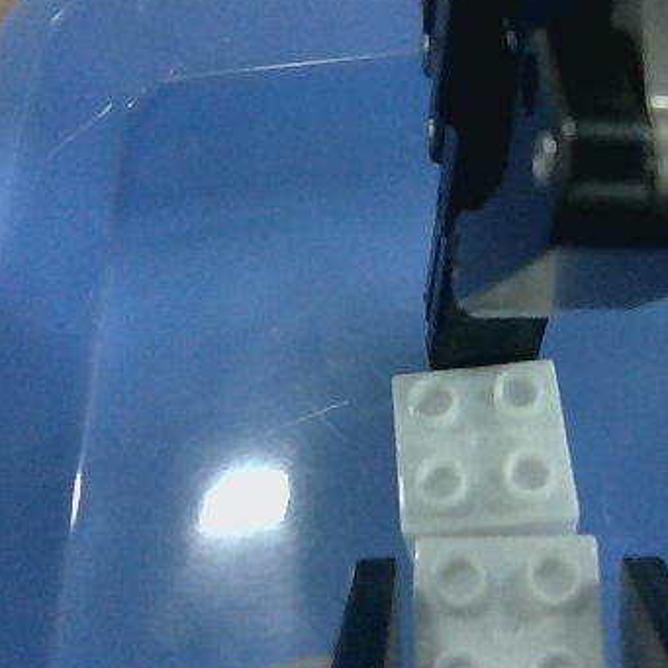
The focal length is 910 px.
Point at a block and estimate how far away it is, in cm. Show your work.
Position in the image: (508, 606)
Edge pixels: (417, 645), (605, 643)
Apparent span = sqrt((605 - 417)**2 + (645 - 643)**2) = 188 px
Real span ~ 3.0 cm
Depth = focal length * real span / apparent span = 910 * 3.0 / 188 = 14.5 cm
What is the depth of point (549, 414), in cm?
17.0
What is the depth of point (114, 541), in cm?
18.5
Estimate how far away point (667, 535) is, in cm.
17.8
